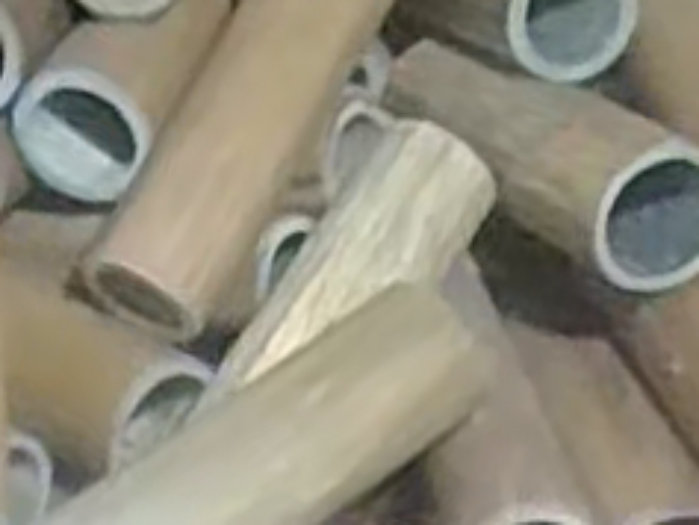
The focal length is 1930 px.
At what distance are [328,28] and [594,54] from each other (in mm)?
108

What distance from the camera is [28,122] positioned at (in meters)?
0.793

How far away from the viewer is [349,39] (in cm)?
73.3

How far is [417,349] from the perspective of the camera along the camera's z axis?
24.90 inches

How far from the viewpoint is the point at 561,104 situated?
74.5cm

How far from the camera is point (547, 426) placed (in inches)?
27.94

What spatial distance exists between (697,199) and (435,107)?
0.422 feet

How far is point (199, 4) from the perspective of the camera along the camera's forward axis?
81.7cm

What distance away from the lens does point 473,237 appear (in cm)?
74.3

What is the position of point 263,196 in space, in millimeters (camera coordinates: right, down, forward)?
(-32, -25, 724)

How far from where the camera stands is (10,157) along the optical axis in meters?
0.794

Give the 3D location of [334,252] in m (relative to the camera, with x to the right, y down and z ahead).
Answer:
(-0.005, -0.004, 0.708)

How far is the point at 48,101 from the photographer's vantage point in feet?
2.610

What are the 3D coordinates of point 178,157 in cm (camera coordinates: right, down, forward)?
(-6.4, -3.9, 71.7)
